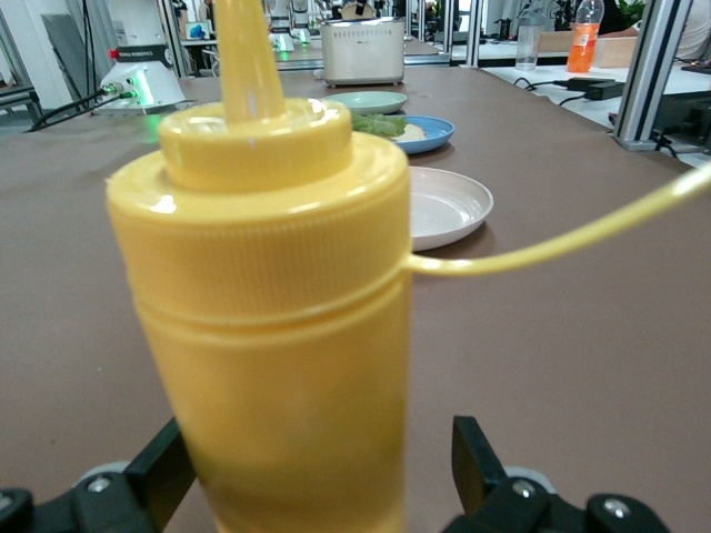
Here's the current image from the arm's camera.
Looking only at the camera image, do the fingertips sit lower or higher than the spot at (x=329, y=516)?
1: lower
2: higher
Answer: 2
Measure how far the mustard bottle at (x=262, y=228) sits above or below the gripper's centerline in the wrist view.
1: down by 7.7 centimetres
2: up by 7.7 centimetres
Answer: 2
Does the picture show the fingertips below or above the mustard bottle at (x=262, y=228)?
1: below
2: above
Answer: 1
